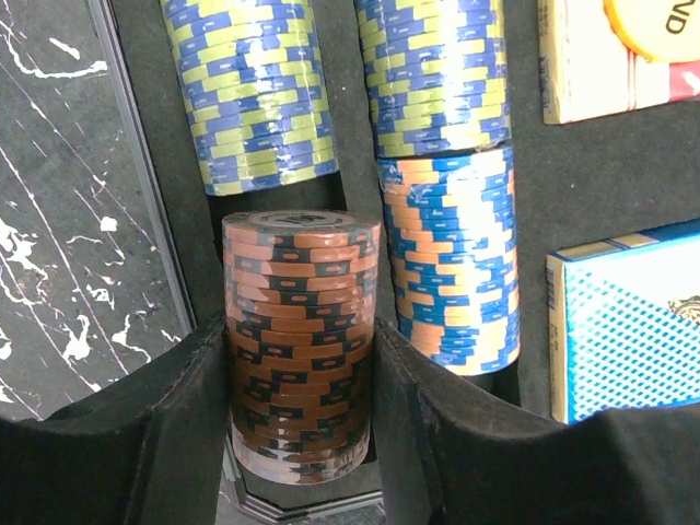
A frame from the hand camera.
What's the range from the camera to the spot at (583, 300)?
From the lens, the spot at (583, 300) is about 15.8 centimetres away.

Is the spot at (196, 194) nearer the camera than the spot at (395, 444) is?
Nope

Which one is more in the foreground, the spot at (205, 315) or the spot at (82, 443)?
Between the spot at (82, 443) and the spot at (205, 315), the nearer to the camera turns out to be the spot at (82, 443).

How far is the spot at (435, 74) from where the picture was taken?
Looking through the camera, the spot at (435, 74) is about 12.1 centimetres away.

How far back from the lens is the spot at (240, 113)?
The estimated depth of the spot at (240, 113) from the camera is 11.5 centimetres.

